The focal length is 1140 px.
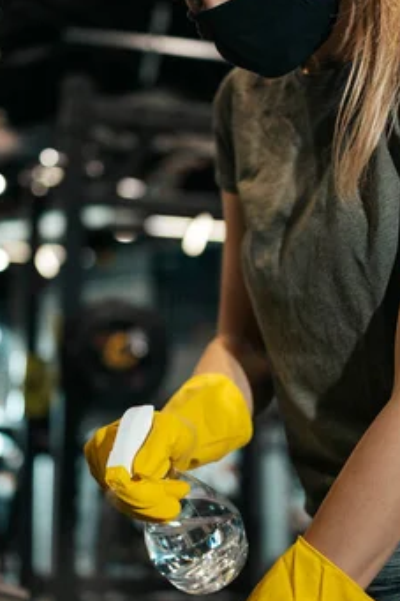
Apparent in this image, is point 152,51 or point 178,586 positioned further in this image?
point 152,51

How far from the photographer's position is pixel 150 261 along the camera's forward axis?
13868 mm

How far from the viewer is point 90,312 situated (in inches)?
231

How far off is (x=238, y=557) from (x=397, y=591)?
0.77 feet

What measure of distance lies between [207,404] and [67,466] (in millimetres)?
4460

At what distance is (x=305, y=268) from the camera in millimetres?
1214

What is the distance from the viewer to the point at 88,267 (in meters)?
13.9

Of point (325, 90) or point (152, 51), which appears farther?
point (152, 51)

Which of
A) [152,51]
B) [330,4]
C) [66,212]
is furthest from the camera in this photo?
[152,51]

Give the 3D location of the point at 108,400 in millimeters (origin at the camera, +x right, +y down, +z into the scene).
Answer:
(-471, 516, 5869)

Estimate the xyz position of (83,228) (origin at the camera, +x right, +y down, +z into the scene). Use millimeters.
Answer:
(-608, -378, 5960)

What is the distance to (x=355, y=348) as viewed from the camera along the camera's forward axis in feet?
3.89

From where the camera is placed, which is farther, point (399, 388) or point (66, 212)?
point (66, 212)

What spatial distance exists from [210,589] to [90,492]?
27.4ft

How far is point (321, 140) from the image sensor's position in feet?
4.16

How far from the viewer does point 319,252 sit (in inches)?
47.1

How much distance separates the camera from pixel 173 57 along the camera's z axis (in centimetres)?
809

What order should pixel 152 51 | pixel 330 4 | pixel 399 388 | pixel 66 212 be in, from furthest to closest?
1. pixel 152 51
2. pixel 66 212
3. pixel 330 4
4. pixel 399 388

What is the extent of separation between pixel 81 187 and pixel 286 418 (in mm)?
4836

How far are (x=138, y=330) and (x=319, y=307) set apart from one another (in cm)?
472

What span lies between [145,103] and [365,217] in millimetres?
5331

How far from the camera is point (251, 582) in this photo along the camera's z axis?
579 cm

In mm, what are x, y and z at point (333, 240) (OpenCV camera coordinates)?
(137, -62, 1179)
